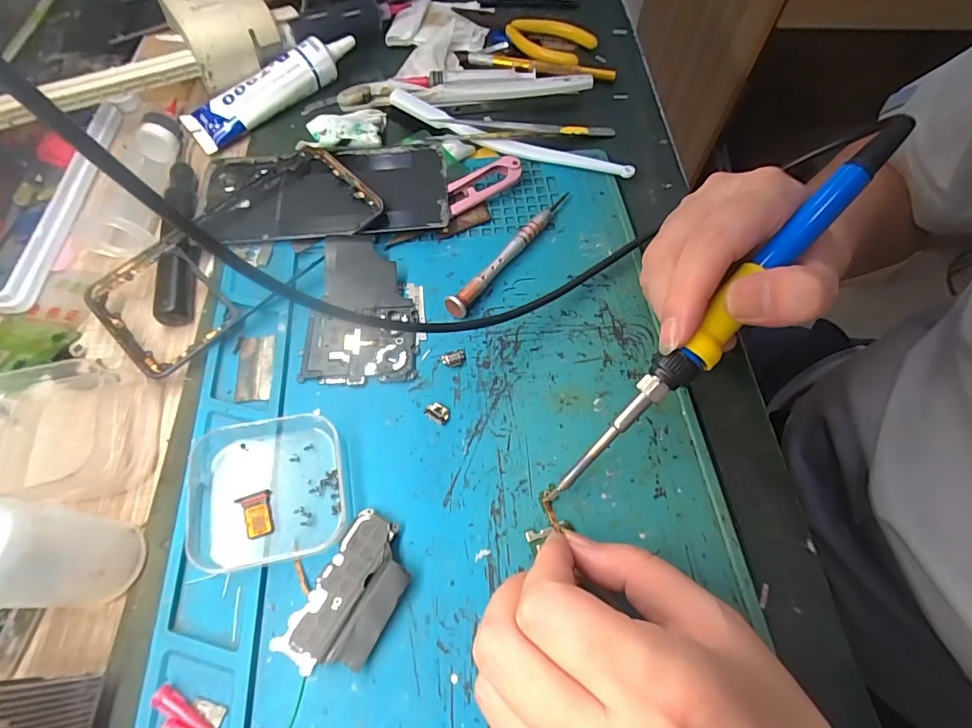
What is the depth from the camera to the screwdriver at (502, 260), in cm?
27.8
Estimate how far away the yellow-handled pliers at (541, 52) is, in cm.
39.7
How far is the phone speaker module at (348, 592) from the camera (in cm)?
19.5
